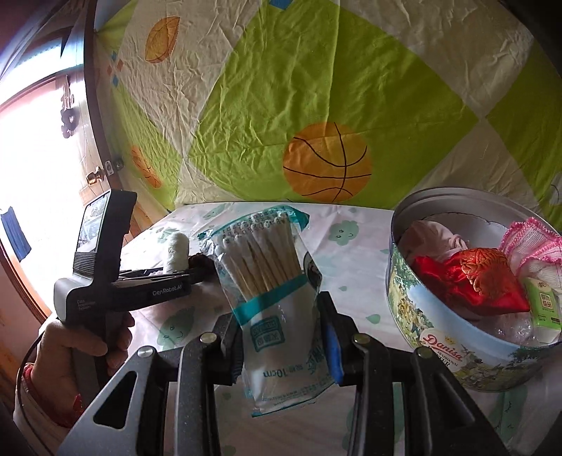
From the camera's viewpoint, is the gauze roll at (176,252) closer in than the pale pink fabric at (436,235)? no
From the camera's viewpoint, is pixel (137,237) closer in than pixel (220,146)? no
From the camera's viewpoint, is pixel (170,102) closer in than pixel (247,300)? no
From the camera's viewpoint, is pixel (190,190) closer in than pixel (314,65)? no
